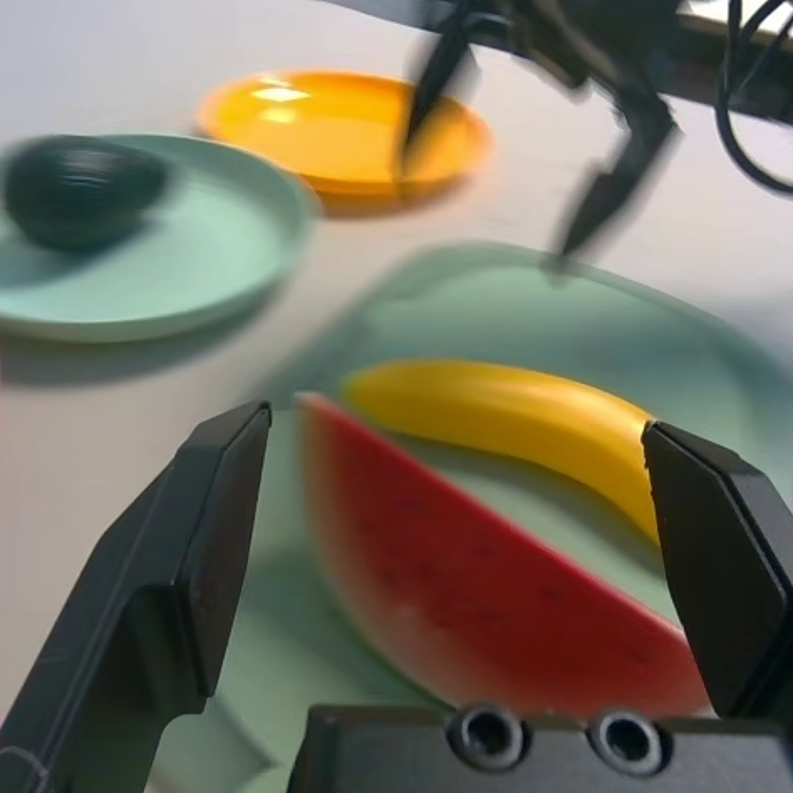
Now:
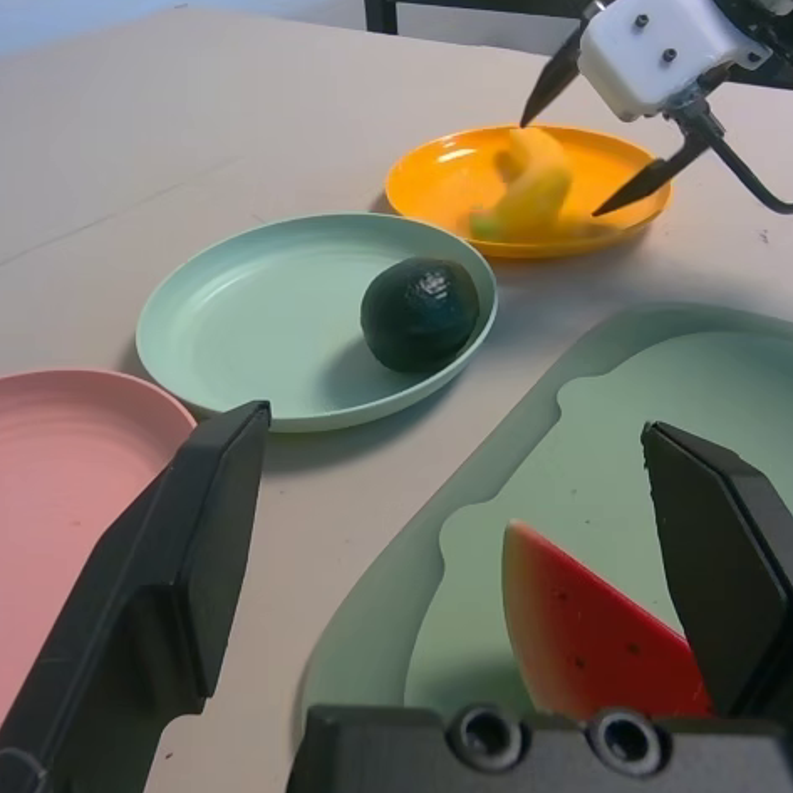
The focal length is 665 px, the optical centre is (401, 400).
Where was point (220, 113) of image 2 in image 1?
[22, 21]
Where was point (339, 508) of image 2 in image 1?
[139, 413]
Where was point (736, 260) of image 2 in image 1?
[534, 209]
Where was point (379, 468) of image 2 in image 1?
[184, 376]
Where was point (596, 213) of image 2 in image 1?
[412, 156]
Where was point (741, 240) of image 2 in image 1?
[540, 192]
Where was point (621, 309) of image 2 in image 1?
[429, 243]
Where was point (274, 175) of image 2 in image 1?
[83, 91]
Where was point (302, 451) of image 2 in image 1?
[102, 360]
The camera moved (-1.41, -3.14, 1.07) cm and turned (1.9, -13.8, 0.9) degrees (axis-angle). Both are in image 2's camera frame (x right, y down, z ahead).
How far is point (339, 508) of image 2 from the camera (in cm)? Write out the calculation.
Match in image 1: (139, 413)
Lens distortion: small
Without the rotation = (139, 413) rotated by (-1.9, 13.8, -0.9) degrees = (311, 436)
Disparity in y = 436 - 508 = -72 px
Pixels from centre = 436 - 400 = 36 px
Depth = (focal length × move down - pixels from centre × move ahead) / disparity = (665 × (-3.14) - 36 × 1.07) / (-72) = (-2088.1 - 38.52) / (-72) = -2126.62 / (-72) = 29.5 cm
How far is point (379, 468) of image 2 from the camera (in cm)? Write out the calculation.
Match in image 1: (184, 376)
Lens distortion: small
Without the rotation = (184, 376) rotated by (-1.9, 13.8, -0.9) degrees = (351, 401)
Disparity in y = 401 - 468 = -67 px
Pixels from centre = 401 - 400 = 1 px
Depth = (focal length × move down - pixels from centre × move ahead) / disparity = (665 × (-3.14) - 1 × 1.07) / (-67) = (-2088.1 - 1.07) / (-67) = -2089.17 / (-67) = 31.2 cm
